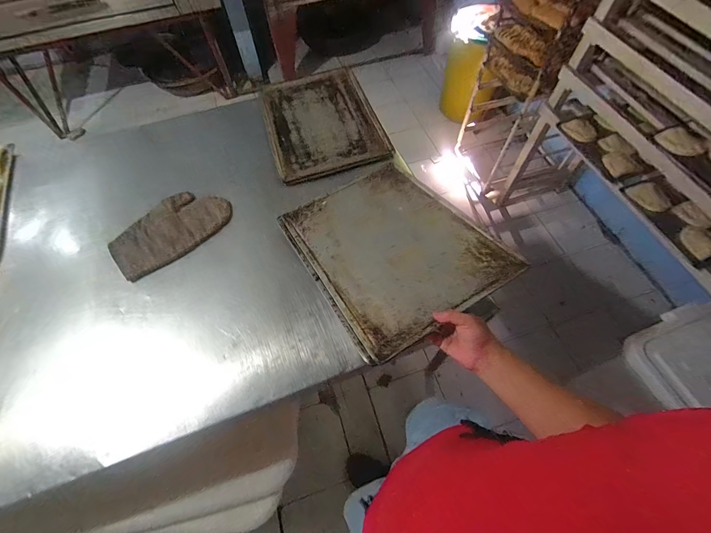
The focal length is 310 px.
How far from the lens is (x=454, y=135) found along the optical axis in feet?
6.823

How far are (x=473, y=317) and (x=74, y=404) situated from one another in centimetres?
78.8

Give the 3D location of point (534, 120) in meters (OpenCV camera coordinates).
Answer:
(0.834, -0.683, 1.453)

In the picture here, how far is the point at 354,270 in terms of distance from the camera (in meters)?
0.630

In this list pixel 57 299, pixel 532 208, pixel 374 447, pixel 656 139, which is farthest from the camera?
pixel 532 208

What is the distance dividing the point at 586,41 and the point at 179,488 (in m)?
1.900

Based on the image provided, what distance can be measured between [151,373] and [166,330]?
9.1 centimetres

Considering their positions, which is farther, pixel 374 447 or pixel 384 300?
pixel 374 447

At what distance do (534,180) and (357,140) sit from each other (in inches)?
55.35

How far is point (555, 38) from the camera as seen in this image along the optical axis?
119.5 cm

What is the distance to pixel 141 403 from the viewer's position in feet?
2.067

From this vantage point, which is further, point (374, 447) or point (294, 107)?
point (374, 447)

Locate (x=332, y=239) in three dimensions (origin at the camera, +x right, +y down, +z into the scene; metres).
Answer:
(-0.050, -0.061, 0.695)

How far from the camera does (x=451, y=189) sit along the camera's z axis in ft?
6.535

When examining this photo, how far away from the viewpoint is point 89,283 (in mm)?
748

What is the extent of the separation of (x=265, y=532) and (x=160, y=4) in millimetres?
2973

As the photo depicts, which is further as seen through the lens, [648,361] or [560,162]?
[560,162]

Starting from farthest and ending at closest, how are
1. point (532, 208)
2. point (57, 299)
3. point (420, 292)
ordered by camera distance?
point (532, 208) > point (57, 299) > point (420, 292)

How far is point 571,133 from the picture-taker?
127.0 centimetres

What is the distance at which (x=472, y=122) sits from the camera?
1870mm

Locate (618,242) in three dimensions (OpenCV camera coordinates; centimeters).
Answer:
(142.3, -13.2, 168.4)

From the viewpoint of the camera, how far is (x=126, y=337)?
692 millimetres

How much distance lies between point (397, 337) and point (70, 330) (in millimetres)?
726
